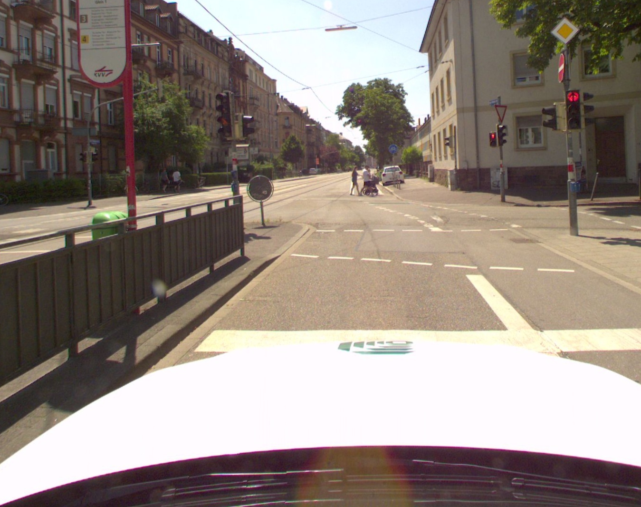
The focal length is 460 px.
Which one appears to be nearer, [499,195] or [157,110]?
[499,195]

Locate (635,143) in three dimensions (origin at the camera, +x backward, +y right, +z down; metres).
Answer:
(-18.13, 13.66, -4.56)

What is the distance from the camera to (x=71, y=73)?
3345 cm

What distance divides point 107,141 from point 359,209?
3006cm

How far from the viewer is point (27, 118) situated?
29.0m

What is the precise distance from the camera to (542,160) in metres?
20.3

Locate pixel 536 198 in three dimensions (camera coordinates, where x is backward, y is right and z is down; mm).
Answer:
(-17600, 8699, -2127)

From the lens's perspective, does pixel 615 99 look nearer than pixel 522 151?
Yes

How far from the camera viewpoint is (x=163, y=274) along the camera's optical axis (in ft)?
17.5

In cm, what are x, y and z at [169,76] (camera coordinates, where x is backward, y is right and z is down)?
(-4684, -1538, -1793)

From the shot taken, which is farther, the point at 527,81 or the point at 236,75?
the point at 236,75

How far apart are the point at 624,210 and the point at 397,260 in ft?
29.4

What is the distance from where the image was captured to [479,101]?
21.2m

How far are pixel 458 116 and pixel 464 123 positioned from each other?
1.59ft

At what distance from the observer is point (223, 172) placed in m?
57.5

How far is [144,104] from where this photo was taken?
37.3 meters

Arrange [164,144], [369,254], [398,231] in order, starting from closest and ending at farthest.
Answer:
[369,254] → [398,231] → [164,144]

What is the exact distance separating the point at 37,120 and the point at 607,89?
33.4 metres

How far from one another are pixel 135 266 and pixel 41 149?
32.1m

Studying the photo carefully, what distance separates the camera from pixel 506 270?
6.71 m

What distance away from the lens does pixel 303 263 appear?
304 inches

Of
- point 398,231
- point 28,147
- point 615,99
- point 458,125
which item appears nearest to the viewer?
point 398,231

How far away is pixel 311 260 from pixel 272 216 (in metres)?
7.36
